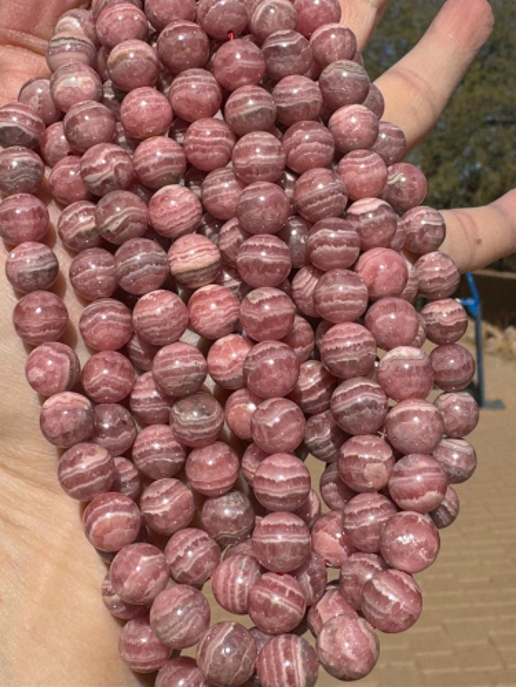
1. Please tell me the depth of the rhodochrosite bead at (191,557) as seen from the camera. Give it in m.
0.182
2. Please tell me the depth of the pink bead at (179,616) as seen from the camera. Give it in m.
0.178
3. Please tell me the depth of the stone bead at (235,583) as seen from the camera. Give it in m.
0.180
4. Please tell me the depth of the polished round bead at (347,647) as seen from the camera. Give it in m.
0.173
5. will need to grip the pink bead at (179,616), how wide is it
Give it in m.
0.010
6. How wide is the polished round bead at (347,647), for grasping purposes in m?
0.010
